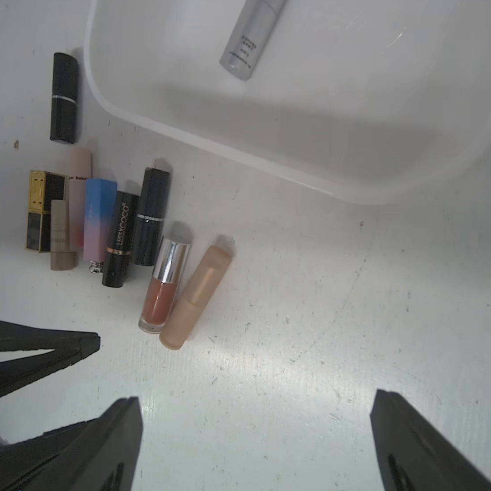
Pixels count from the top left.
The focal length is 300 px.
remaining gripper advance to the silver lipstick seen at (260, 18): 18.4 centimeters
